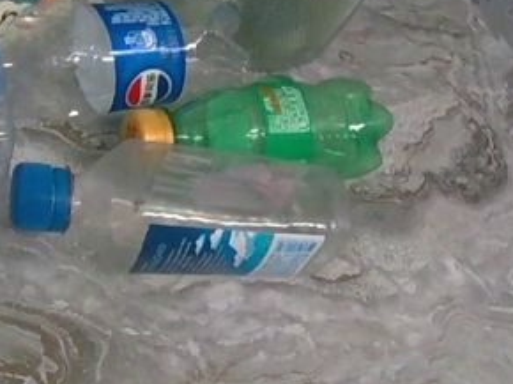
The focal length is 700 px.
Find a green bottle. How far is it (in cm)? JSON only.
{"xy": [331, 124], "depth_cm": 39.5}
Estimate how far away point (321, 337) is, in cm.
37.9
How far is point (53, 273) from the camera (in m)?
0.326
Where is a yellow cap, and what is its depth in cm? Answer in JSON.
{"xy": [151, 124], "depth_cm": 34.8}
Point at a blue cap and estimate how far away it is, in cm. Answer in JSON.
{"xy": [39, 186], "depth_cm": 29.9}
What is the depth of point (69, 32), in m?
0.349
